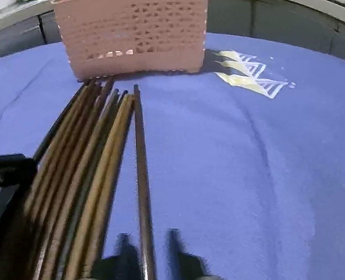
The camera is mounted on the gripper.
Distance from camera to the spot at pixel x=120, y=69 minus distance to the spot at pixel x=178, y=200: what is it? Roughly is fine.
About 12cm.

Not the pixel distance, the real one: how far is the spot at pixel x=312, y=136 from the basket located at x=130, y=31? Roughly is fine.
About 21cm.

Estimate the distance between the camera and the basket located at x=130, y=31. Roughly is fine.
About 23cm.

